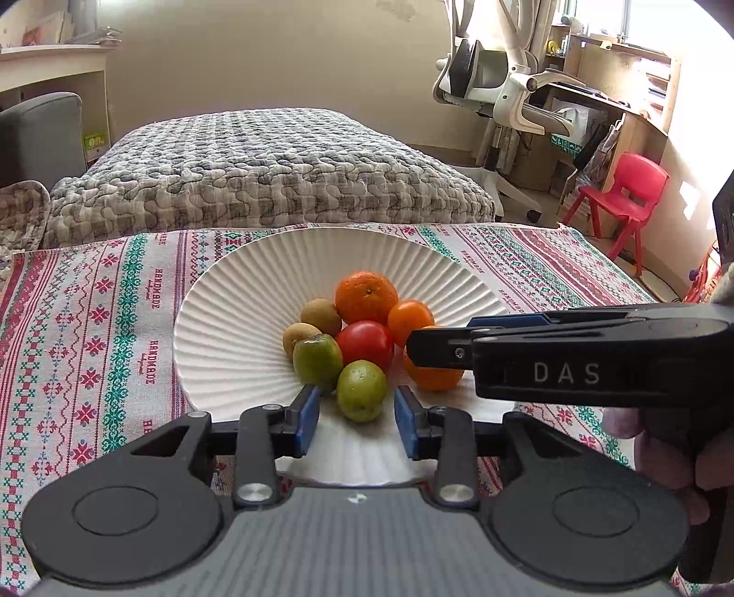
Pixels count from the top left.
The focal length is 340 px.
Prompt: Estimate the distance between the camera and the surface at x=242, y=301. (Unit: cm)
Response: 22.1 centimeters

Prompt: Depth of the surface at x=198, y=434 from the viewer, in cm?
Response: 8.0 centimeters

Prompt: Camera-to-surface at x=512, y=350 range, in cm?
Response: 10.5 centimeters

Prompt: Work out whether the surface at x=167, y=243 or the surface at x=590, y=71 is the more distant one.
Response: the surface at x=590, y=71

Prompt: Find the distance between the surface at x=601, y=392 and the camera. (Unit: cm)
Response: 8.2 centimeters

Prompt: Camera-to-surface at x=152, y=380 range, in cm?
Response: 18.7 centimeters

